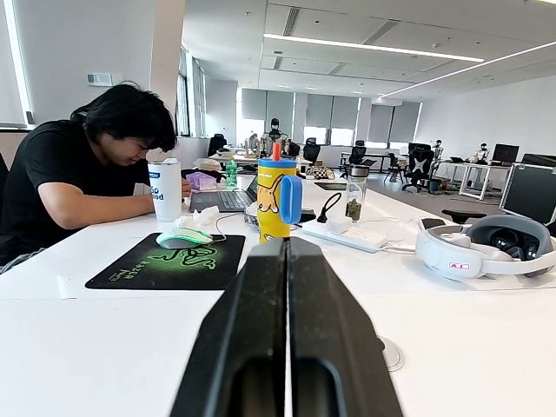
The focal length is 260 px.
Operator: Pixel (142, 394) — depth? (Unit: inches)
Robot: The camera is 10.1in from pixel (142, 394).
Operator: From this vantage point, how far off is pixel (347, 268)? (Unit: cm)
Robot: I'd estimate 55.3cm.
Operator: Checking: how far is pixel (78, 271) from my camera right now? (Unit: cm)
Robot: Its depth is about 48.0cm.
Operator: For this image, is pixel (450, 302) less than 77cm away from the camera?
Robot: yes
